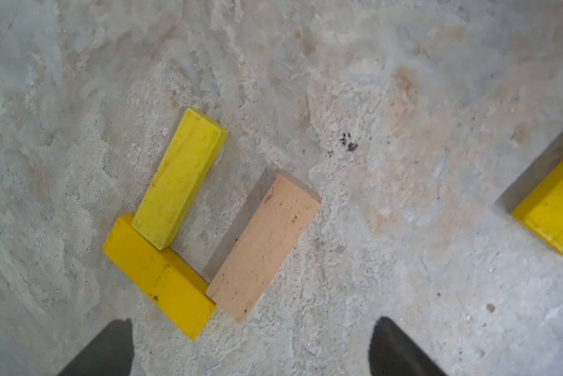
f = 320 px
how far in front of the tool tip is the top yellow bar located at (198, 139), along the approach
11.9 cm along the approach axis.
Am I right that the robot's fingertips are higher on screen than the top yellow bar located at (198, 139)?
No.
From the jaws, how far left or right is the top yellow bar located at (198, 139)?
About 3.3 cm left.
